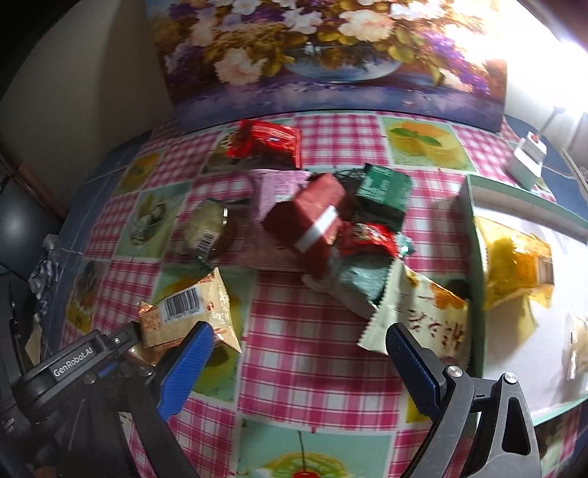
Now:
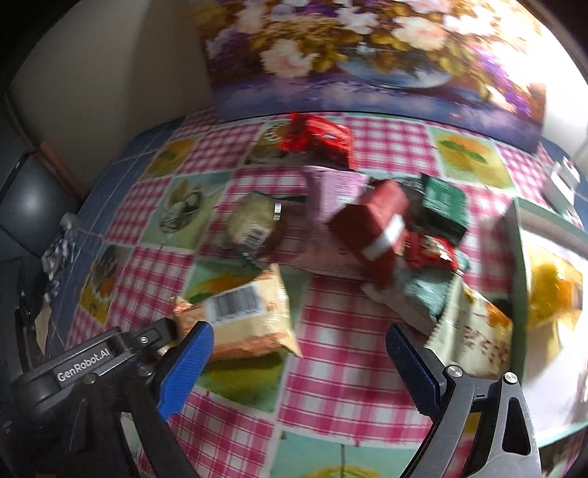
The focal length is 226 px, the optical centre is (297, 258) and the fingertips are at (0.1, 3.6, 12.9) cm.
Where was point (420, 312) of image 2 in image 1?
[358, 298]
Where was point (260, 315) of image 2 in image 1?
[200, 313]
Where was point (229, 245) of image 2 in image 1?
[186, 251]
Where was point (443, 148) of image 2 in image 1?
[394, 136]
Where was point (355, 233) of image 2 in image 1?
[287, 228]
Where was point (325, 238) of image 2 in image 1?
[262, 236]
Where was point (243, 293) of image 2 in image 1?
[187, 295]
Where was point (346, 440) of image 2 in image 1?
[301, 427]
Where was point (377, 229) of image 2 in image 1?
[306, 222]
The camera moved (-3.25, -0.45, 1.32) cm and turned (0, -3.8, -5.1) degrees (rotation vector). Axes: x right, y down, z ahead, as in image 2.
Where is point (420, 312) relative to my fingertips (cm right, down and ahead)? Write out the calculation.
Match in image 1: (358, 298)
Lens distortion: too large to triangulate
Depth by eye ≈ 12.8 cm
Right of the camera ≈ 7.9 cm
Down from the camera ≈ 3.5 cm
From the fingertips = (right, down, depth) - fingertips = (7.9, 3.5, 12.8) - (0.1, 3.6, 12.9) = (7.8, -0.1, -0.1) cm
Would closing now pinch that exact spot? no
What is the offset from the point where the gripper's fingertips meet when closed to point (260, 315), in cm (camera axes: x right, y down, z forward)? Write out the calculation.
Match in image 1: (200, 313)
Lens distortion: too large to triangulate
Depth by eye ≈ 13.6 cm
Right of the camera = (x - centre x) × depth / focal length = (260 - 297) × 13.6 / 226 = -2.2 cm
Down from the camera = (y - centre y) × depth / focal length = (315 - 258) × 13.6 / 226 = 3.4 cm
From the fingertips = (right, down, depth) - fingertips = (-2.2, 3.4, 13.6) - (0.1, 3.6, 12.9) = (-2.3, -0.2, 0.7) cm
Would closing now pinch that exact spot? maybe
